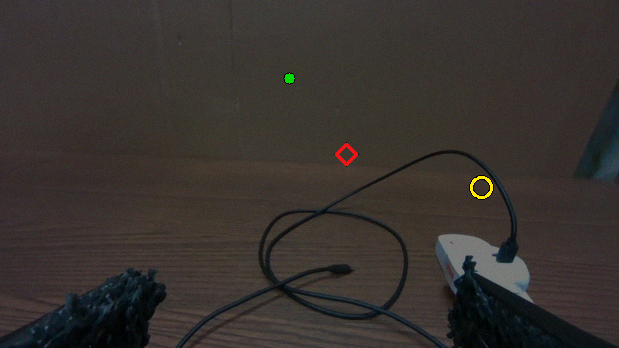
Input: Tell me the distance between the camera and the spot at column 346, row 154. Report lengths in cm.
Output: 63.2
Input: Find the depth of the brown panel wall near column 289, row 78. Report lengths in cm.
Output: 58.1
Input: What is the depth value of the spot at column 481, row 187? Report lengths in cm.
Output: 56.3
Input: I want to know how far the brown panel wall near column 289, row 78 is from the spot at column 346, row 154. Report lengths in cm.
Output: 18.5
